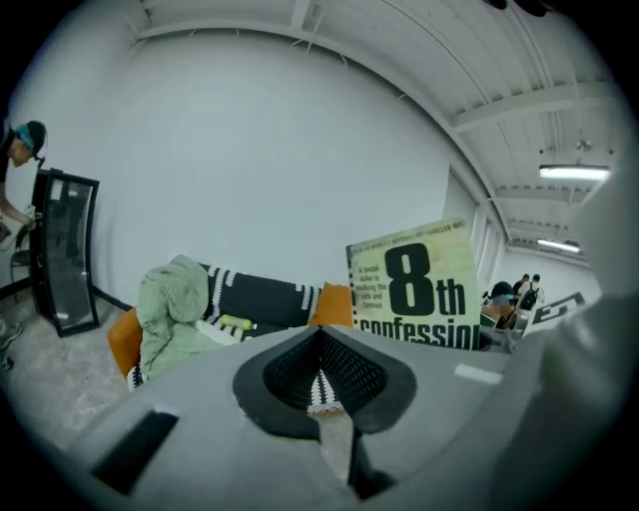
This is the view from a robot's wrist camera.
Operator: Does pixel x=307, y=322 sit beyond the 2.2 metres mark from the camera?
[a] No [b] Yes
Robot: [a] No
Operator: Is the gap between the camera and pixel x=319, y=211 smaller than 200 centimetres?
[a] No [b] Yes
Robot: [b] Yes
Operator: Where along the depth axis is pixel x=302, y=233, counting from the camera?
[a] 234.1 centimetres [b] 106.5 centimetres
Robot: [b] 106.5 centimetres
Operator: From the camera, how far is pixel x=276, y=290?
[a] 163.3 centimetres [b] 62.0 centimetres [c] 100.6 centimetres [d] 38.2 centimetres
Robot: [c] 100.6 centimetres
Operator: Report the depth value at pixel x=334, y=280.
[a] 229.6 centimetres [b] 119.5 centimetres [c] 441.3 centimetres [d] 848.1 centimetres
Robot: [b] 119.5 centimetres
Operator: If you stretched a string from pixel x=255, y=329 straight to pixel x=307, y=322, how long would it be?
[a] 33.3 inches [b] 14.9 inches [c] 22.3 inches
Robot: [b] 14.9 inches
